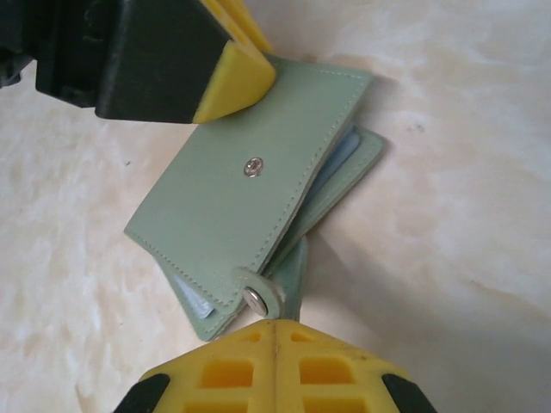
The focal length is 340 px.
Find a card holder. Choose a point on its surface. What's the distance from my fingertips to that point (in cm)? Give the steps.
Where the fingertips would meet: pixel (277, 338), depth ≈ 9.3 cm
Card holder: pixel (225, 218), depth ≈ 13.2 cm
Forward = object depth - fingertip depth = 13.2 - 9.3 = 3.9 cm
Right of the fingertips ≈ -2.0 cm
Down from the fingertips ≈ -3.2 cm
Straight-line distance = sqrt(forward^2 + right^2 + down^2) = sqrt(3.9^2 + (-2.0)^2 + (-3.2)^2) = 5.4 cm
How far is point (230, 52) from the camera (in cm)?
11.6
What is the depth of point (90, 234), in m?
0.20
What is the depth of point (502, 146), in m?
0.11
